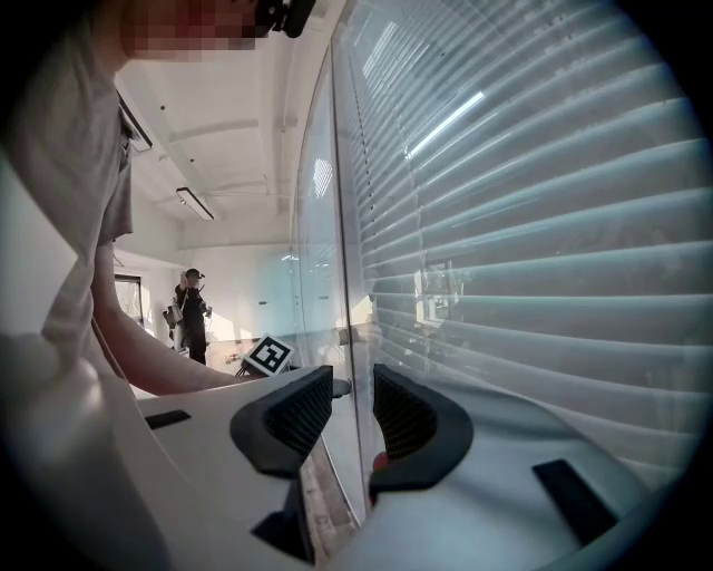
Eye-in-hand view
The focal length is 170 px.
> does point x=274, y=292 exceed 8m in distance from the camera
Nope.
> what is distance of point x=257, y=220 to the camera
3.98m.
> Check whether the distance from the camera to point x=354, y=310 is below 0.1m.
Nope.
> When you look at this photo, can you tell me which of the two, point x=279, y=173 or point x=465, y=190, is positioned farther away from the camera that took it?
Point x=279, y=173.
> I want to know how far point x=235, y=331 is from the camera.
3.55m.
